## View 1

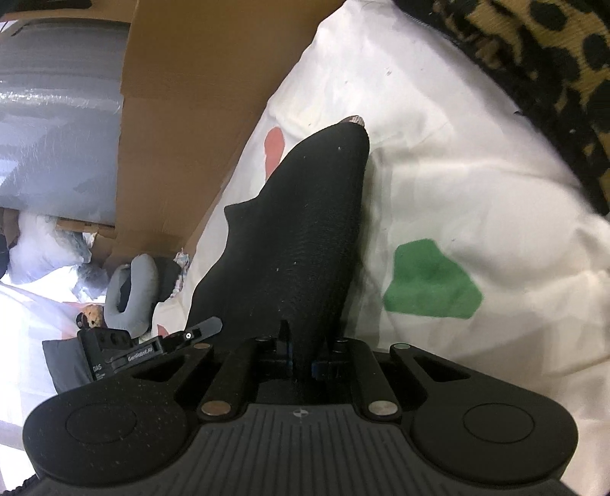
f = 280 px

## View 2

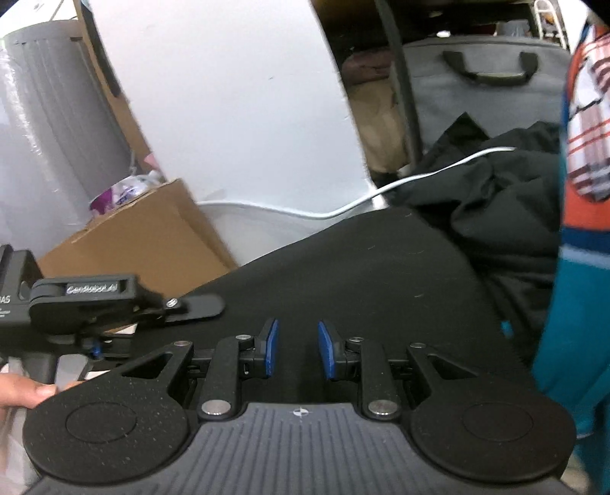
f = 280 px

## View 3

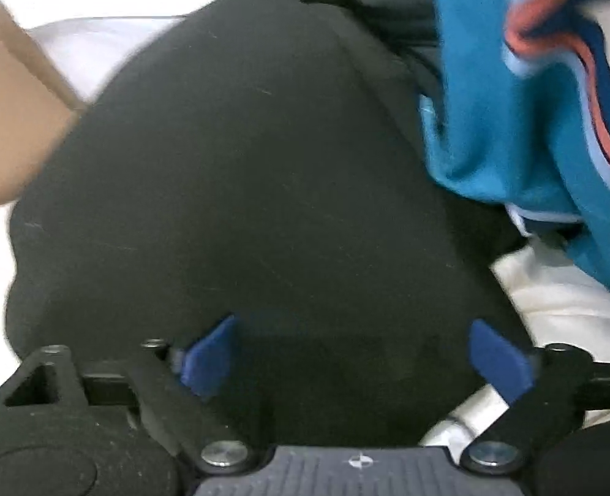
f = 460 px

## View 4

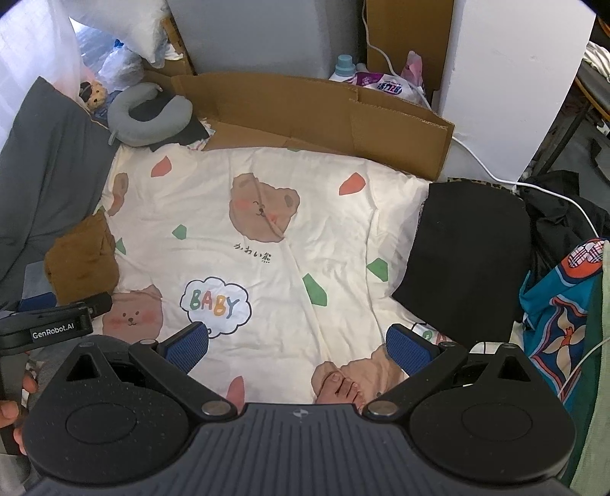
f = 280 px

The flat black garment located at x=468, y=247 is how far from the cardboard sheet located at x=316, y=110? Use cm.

49.5cm

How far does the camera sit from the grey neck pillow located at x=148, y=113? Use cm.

75.5cm

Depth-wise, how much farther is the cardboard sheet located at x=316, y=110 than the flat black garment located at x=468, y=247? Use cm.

16.1cm

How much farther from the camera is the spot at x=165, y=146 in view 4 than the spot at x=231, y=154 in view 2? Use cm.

47.2cm

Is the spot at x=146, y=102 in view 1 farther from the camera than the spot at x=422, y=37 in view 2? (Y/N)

N

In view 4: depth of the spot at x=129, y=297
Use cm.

64.5cm

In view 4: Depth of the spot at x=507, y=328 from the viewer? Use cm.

48.0cm

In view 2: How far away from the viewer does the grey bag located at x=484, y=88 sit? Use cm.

32.9cm

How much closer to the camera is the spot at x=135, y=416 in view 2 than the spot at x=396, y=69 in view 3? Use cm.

26.5cm

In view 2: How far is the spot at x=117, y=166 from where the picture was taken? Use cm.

59.4cm

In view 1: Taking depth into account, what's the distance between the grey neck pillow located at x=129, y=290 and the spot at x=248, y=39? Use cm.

76.6cm

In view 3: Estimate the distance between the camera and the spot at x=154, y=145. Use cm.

27.0cm

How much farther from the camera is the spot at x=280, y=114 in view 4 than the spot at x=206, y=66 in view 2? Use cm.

50.5cm

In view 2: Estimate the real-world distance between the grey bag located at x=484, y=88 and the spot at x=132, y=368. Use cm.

52.9cm

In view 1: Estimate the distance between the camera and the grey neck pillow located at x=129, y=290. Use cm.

74.7cm

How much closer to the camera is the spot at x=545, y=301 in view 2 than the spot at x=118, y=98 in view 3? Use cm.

12.3cm

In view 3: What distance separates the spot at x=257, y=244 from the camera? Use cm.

23.8cm

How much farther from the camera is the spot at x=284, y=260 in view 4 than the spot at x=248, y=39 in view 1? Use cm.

39.9cm

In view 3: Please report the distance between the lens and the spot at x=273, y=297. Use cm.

22.9cm

